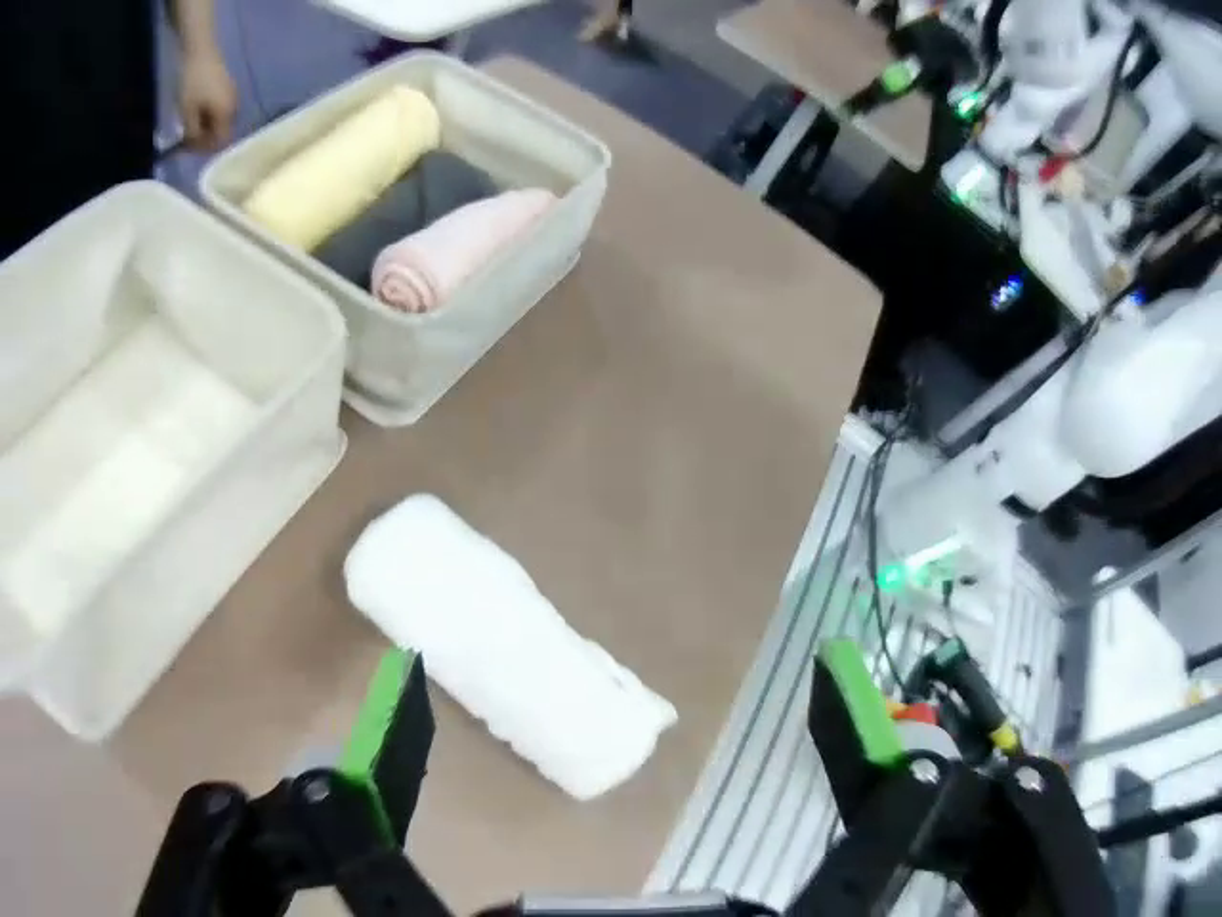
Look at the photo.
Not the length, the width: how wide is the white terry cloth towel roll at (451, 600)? Around 7.7 cm across.
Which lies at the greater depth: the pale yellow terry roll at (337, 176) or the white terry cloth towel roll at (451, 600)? The pale yellow terry roll is the more distant one.
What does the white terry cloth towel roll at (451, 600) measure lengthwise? Probably 20.5 cm.
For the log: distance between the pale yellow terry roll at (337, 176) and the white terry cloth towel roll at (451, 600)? About 32.6 cm, straight-line.
